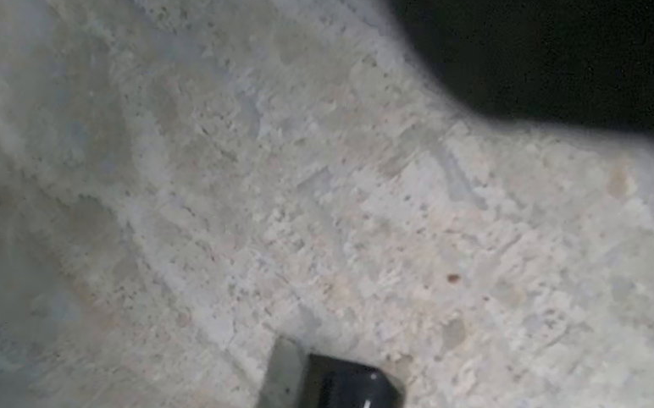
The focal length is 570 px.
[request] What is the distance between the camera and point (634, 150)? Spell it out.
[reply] Fourteen centimetres.
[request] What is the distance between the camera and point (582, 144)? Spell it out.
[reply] Fourteen centimetres.
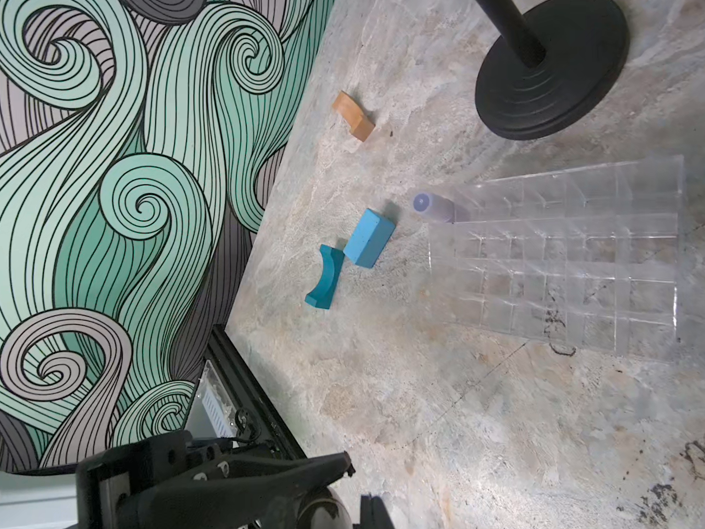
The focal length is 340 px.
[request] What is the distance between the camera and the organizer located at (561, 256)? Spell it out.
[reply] Twenty-six centimetres.
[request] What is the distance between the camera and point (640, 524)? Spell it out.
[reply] Twenty-two centimetres.
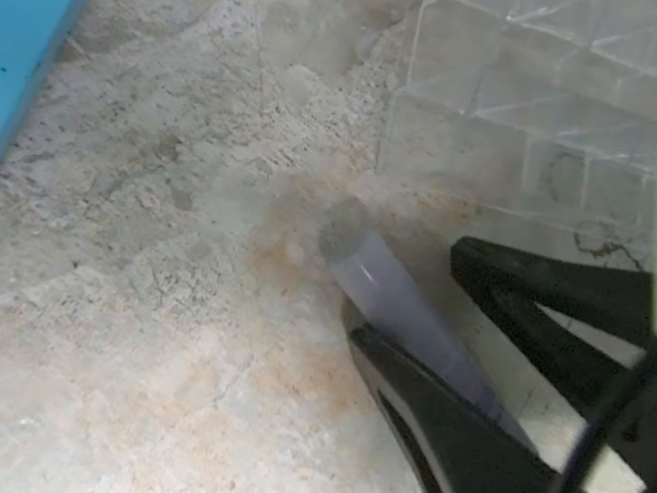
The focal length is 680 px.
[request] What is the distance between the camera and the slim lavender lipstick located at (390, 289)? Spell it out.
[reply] Nineteen centimetres.
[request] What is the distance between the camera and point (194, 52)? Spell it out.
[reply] Seventeen centimetres.
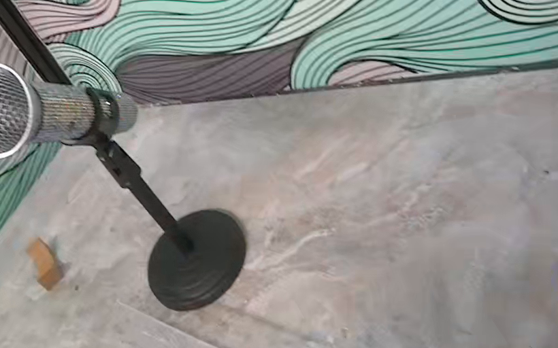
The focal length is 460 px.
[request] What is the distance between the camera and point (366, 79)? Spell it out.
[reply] Fifty-four centimetres.
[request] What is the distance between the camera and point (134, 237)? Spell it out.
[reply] Forty-eight centimetres.
